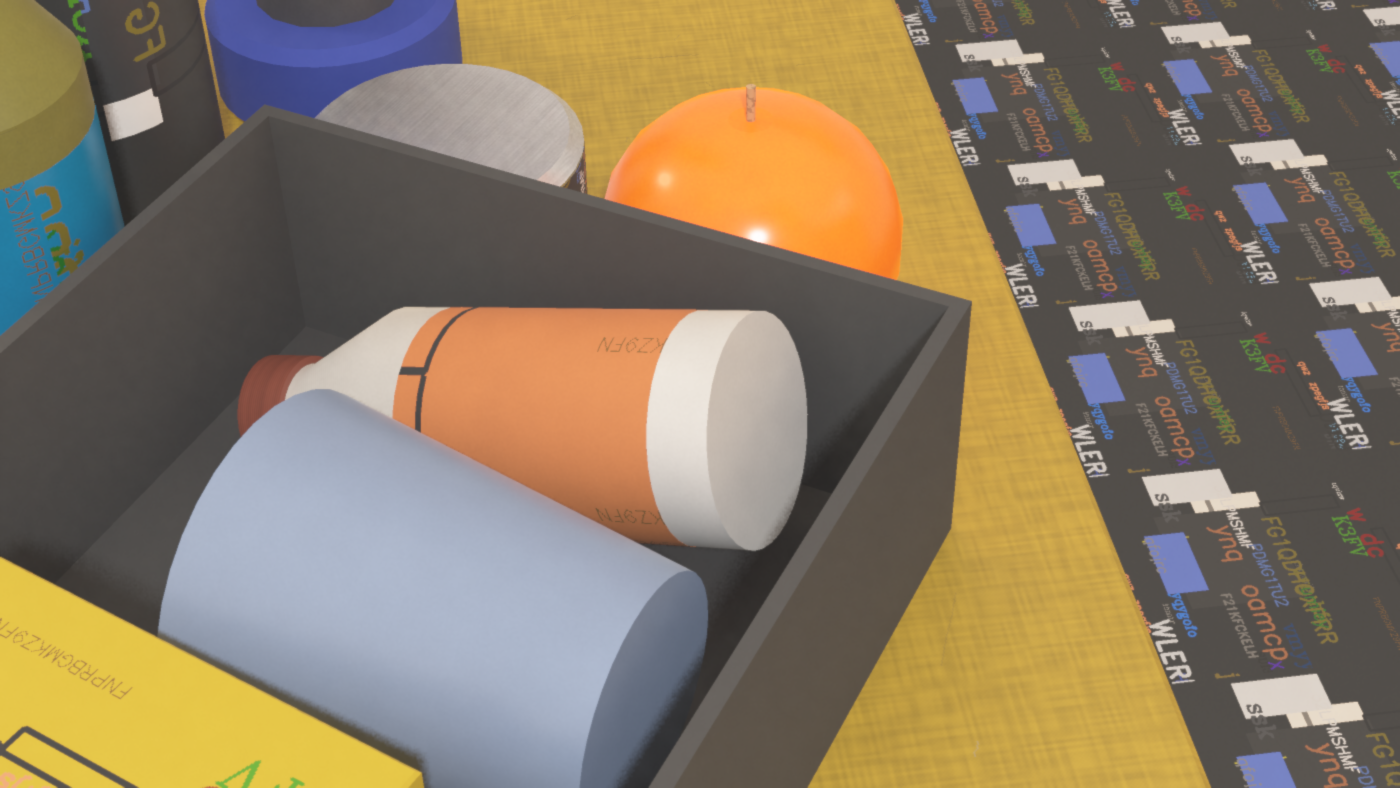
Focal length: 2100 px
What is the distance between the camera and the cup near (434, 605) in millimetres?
420 mm
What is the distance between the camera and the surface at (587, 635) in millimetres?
415 mm
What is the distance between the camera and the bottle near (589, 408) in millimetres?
477 mm
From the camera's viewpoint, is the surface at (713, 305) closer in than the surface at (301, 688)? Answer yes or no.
No
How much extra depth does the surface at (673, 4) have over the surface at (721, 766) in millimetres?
330 mm
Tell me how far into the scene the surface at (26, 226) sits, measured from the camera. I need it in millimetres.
512 mm
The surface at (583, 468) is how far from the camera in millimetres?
479 mm
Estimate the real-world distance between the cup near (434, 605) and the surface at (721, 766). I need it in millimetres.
66 mm
